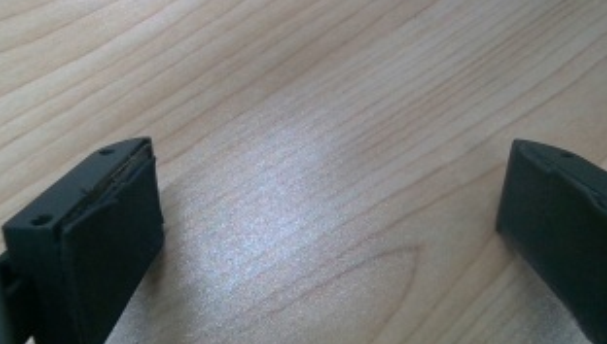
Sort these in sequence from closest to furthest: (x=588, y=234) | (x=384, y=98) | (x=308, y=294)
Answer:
(x=588, y=234) < (x=308, y=294) < (x=384, y=98)

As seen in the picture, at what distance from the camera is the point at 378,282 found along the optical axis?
9.8 centimetres

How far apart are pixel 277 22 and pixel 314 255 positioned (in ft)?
0.238

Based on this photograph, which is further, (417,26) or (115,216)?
(417,26)

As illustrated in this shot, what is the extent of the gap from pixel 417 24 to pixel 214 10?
0.206 feet

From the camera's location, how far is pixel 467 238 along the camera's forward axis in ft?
0.337

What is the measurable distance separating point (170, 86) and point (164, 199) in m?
0.034

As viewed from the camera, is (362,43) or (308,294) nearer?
(308,294)

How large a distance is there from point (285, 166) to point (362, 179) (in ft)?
0.067

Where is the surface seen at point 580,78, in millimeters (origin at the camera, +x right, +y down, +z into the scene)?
(81, -27, 123)

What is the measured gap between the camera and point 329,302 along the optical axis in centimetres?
9.6

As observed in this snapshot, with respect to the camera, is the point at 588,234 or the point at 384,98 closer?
the point at 588,234

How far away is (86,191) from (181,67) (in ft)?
0.204

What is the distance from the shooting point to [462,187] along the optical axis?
0.355 ft

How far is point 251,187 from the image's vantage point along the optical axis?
0.107 metres

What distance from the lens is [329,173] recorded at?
109 mm

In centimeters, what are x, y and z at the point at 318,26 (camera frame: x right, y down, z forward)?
(0.4, -4.5, 12.9)

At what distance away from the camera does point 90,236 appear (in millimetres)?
67

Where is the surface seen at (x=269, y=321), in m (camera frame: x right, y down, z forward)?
(-0.008, 0.033, 0.094)

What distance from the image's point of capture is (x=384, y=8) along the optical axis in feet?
0.435

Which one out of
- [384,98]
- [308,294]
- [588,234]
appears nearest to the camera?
[588,234]

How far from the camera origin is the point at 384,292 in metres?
0.097
